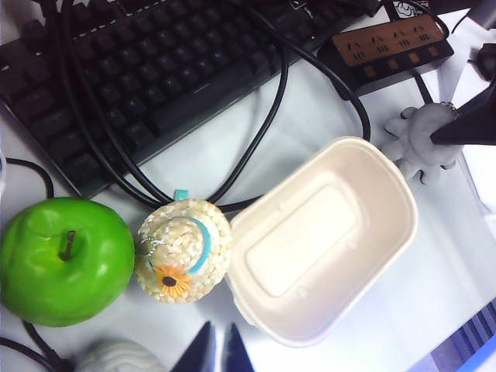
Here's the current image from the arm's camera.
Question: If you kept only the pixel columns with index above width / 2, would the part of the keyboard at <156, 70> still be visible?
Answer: No

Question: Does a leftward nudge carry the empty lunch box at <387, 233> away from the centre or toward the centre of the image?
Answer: Toward the centre

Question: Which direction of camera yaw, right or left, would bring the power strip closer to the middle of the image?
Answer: Right

